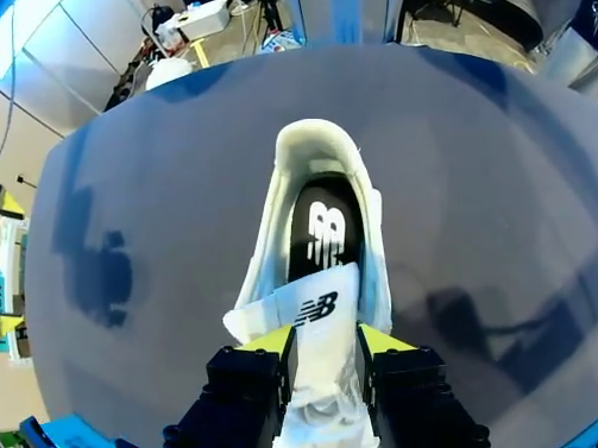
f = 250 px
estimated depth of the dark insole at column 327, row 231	14.4 centimetres
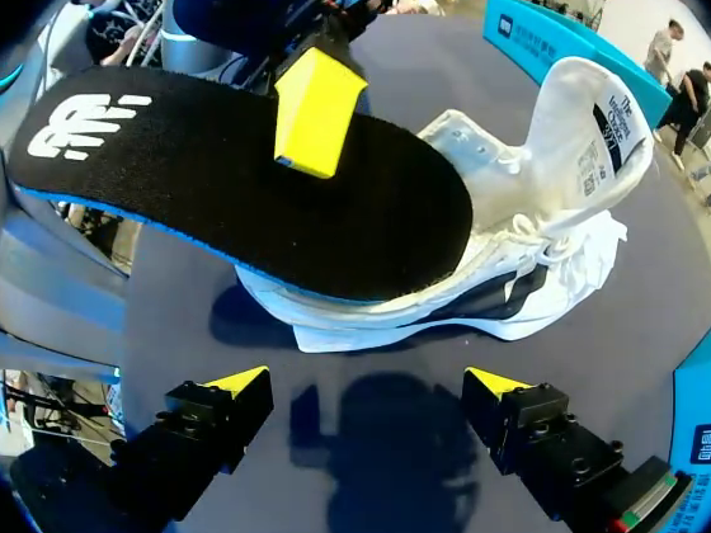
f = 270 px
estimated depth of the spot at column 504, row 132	26.1 centimetres
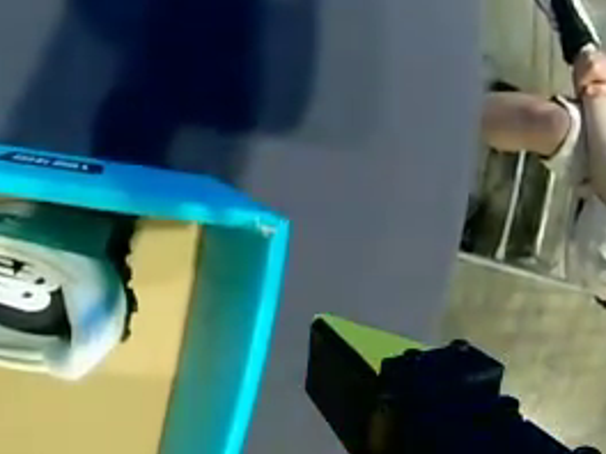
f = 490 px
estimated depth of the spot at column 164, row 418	36.1 centimetres
